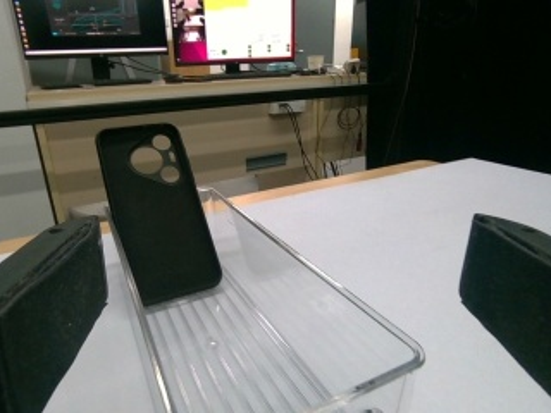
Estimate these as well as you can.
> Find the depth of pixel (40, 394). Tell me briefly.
The camera sees pixel (40, 394) at a depth of 6.1 centimetres.
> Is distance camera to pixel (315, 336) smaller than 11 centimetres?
no
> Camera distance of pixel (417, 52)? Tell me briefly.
Pixel (417, 52) lies at roughly 146.1 centimetres from the camera.
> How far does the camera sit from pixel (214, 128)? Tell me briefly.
In this image, the depth of pixel (214, 128) is roughly 155.2 centimetres.
